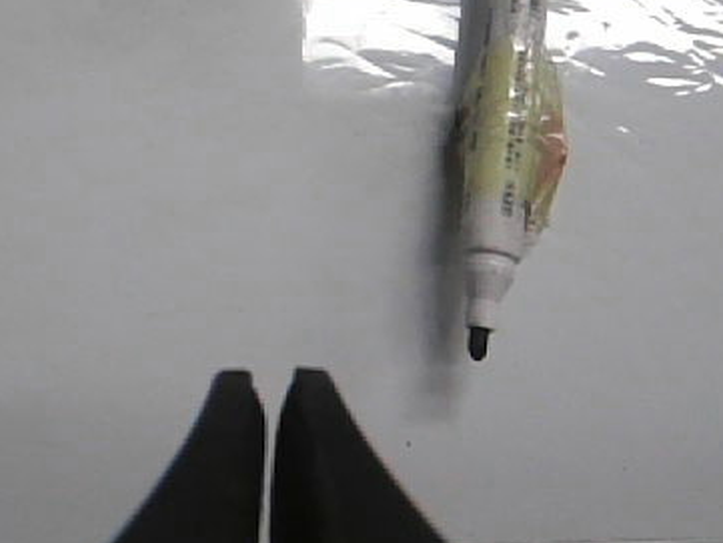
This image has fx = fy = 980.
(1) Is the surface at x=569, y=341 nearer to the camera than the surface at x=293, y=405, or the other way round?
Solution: the surface at x=293, y=405
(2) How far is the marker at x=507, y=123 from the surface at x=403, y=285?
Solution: 2.0 inches
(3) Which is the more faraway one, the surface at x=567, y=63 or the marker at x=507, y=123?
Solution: the surface at x=567, y=63
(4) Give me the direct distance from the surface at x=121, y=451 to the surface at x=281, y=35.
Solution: 4.8 inches
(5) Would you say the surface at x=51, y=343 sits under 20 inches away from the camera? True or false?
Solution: true
